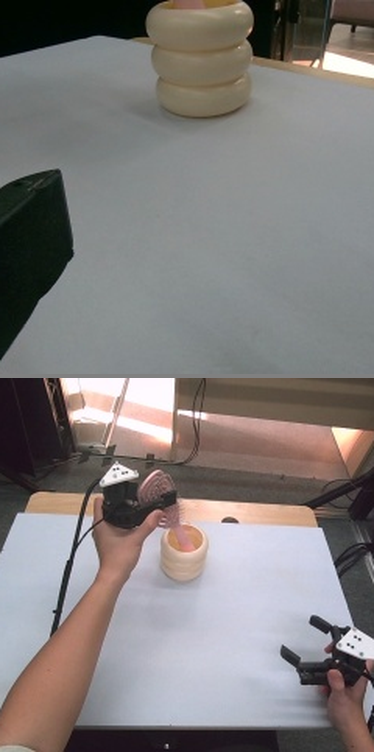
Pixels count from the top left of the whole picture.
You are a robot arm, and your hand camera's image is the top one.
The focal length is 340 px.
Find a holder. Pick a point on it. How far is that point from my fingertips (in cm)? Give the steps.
Where the fingertips would meet: at (239, 206), depth ≈ 11.2 cm
Holder: at (200, 58), depth ≈ 31.1 cm
Forward = object depth - fingertip depth = 31.1 - 11.2 = 19.9 cm
Right of the fingertips ≈ -2.0 cm
Down from the fingertips ≈ -12.4 cm
Distance = √(forward² + right² + down²) = √(19.9² + (-2.0)² + (-12.4)²) = 23.5 cm
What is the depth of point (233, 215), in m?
0.221
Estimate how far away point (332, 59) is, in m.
2.920
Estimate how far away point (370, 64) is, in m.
2.760
